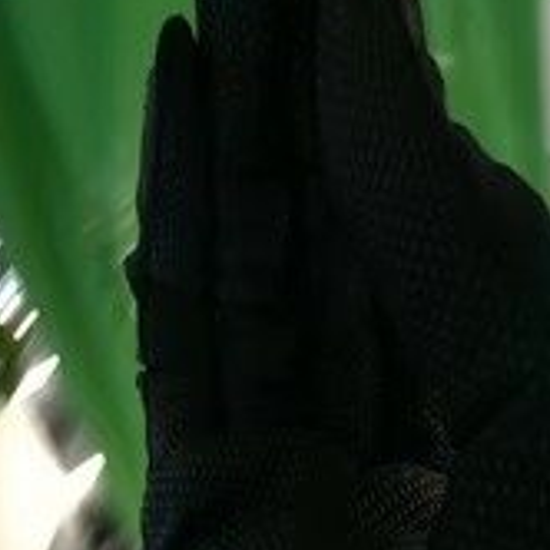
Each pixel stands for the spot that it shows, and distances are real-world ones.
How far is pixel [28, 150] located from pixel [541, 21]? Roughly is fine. 6 feet.
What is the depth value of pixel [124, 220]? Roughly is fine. 5 feet.
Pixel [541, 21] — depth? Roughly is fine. 4 feet.
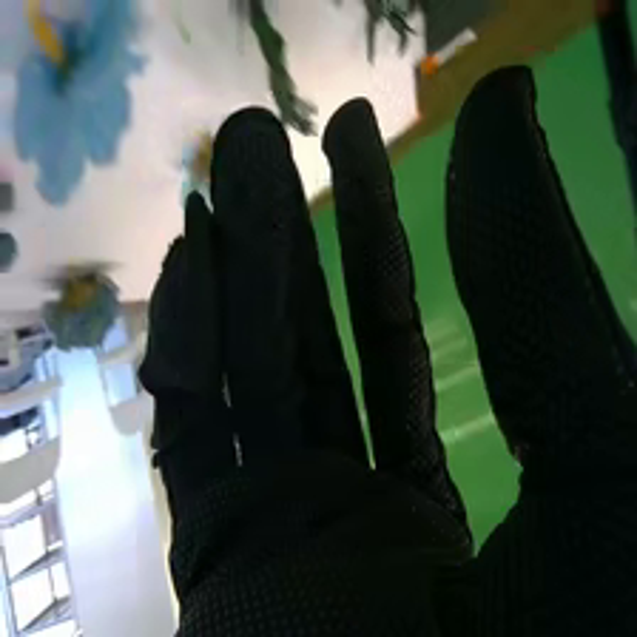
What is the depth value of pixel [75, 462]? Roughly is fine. 9 feet.
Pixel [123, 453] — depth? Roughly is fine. 9 feet.
